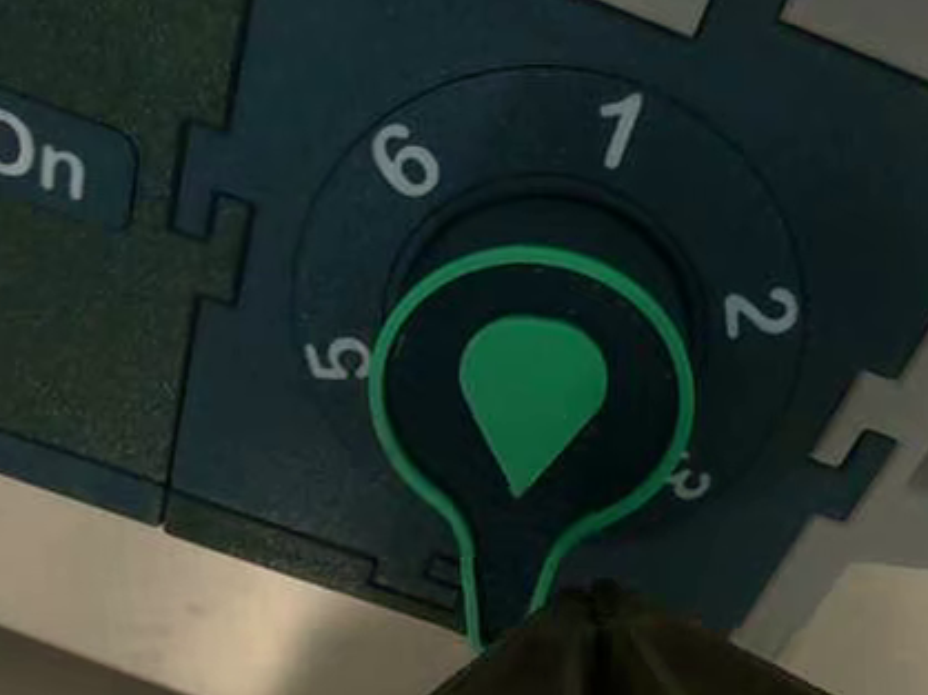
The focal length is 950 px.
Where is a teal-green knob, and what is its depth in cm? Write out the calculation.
Pixel: (533, 396)
Endpoints: (404, 481), (686, 351)
Span in pixels = √((686 − 404)² + (481 − 351)²) = 311 px
Physical span ≈ 4.1 cm
Depth = focal length × physical span / span in pixels = 950 × 4.1 / 311 = 12.5 cm
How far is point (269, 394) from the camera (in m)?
0.145
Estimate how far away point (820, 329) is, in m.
0.130
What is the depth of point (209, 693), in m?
0.311
